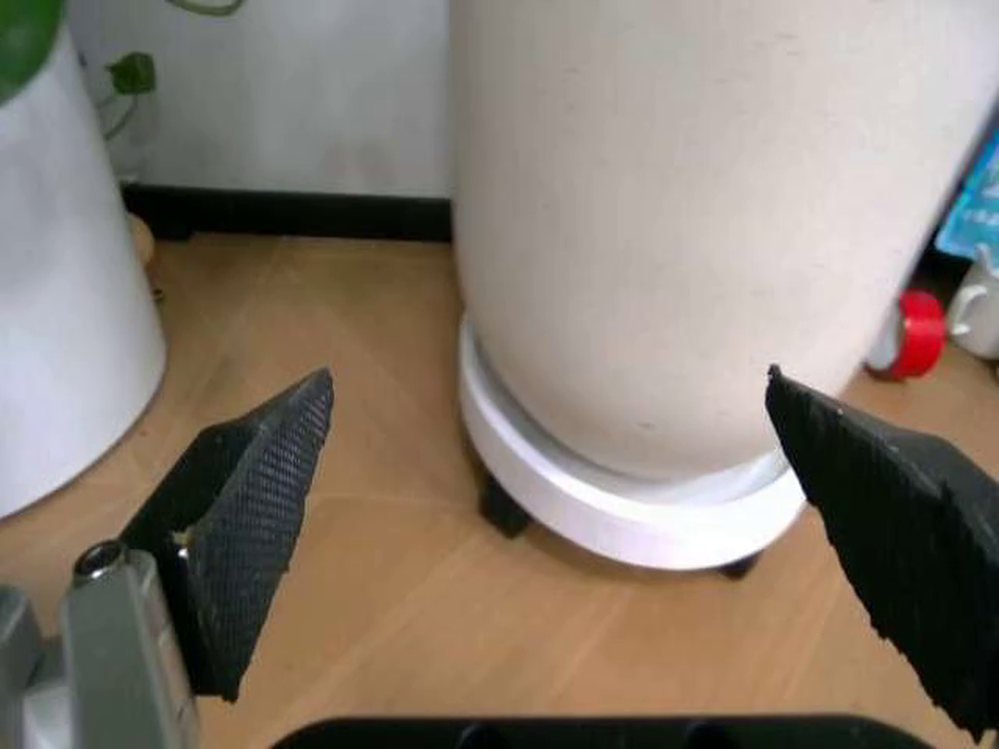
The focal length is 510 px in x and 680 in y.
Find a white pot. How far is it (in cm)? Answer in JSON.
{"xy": [706, 186], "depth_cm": 28.1}
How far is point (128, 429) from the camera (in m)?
0.59
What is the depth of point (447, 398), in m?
0.65
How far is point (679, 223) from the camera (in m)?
0.29
